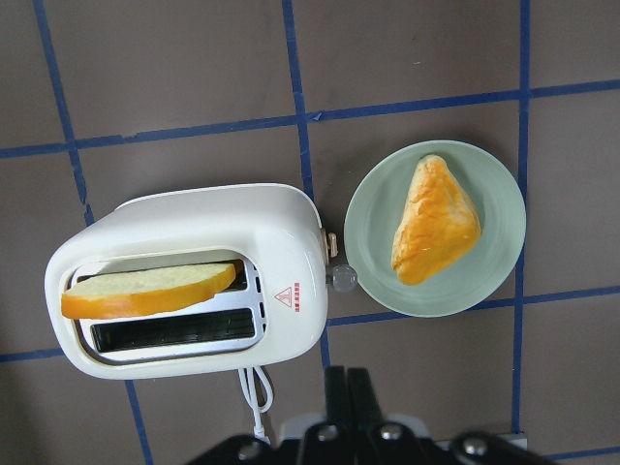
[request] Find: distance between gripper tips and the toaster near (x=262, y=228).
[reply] approx 0.200 m
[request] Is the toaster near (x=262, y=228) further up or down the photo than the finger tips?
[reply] up
